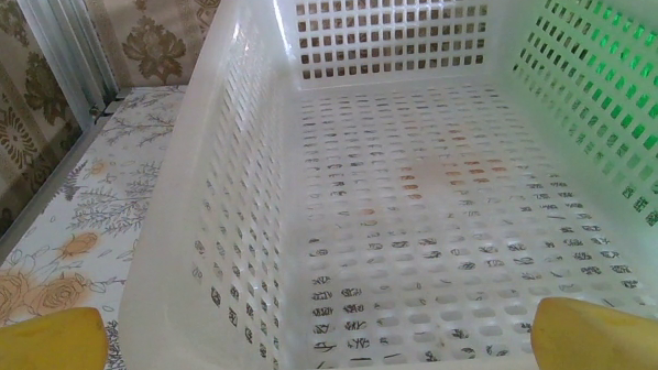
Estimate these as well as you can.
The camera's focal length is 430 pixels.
Q1. So in this shot, is the white basket at pixel column 412, row 154 right or left of the flower-print table cover at pixel column 72, row 259?
A1. Right

Q2. If the robot picked up the flower-print table cover at pixel column 72, row 259, which way would it have to carry it in the image to reach the white basket at pixel column 412, row 154, down or up?
A2. Up

